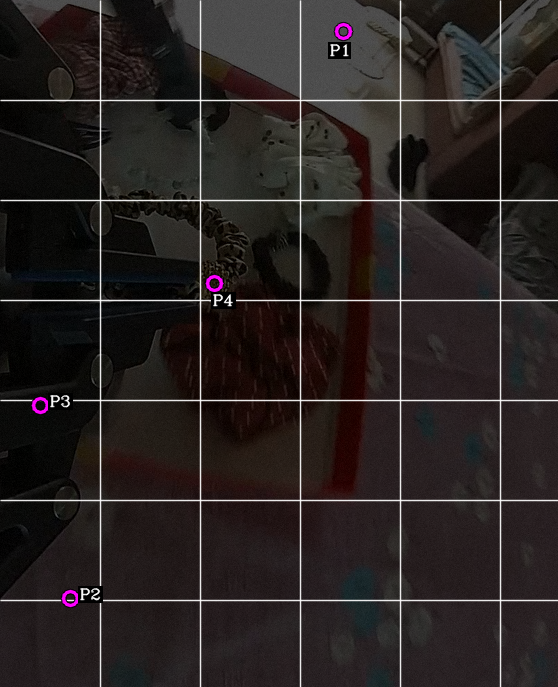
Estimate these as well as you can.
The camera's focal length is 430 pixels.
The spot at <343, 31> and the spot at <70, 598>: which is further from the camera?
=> The spot at <343, 31>
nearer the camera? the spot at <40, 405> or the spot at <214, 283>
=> The spot at <40, 405>
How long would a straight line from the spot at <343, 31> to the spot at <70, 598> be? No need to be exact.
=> About 283 centimeters
